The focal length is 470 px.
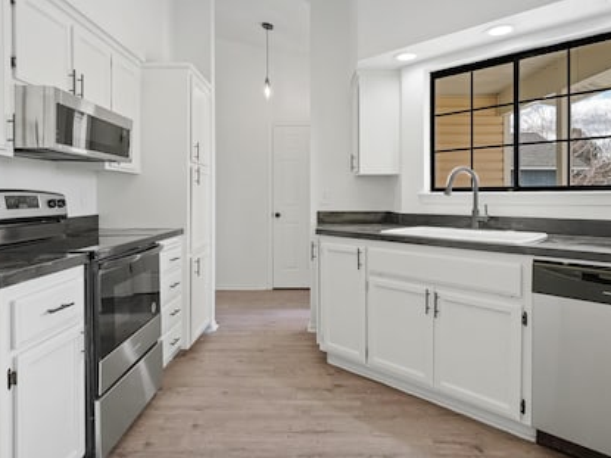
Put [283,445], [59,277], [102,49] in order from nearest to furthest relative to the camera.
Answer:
[59,277] → [283,445] → [102,49]

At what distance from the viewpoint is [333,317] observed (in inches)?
126

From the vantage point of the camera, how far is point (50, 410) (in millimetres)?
1715

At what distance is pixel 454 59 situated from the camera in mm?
3199

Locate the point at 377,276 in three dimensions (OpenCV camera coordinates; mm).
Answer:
(440, 281, 2873)

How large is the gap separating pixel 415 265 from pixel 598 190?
1.11 meters

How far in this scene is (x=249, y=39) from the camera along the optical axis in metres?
5.81

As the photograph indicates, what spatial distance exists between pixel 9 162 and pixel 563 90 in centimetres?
313

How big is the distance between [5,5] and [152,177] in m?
1.59

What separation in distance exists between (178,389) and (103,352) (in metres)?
0.92

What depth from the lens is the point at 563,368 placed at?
6.81 feet

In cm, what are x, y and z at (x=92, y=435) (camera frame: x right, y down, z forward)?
(-89, 85, 201)

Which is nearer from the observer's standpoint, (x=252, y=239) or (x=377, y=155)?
(x=377, y=155)

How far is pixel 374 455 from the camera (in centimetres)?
214

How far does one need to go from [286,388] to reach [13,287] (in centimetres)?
180

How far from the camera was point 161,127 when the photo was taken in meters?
3.40

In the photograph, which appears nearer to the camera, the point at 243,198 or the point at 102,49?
the point at 102,49

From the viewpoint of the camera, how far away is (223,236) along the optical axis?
612 cm

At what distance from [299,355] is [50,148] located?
7.28ft

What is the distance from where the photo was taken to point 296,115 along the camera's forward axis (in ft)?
20.1

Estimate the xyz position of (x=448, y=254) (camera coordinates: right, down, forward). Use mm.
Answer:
(748, 127, 2465)

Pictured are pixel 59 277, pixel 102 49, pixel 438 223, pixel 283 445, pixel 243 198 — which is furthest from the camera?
pixel 243 198
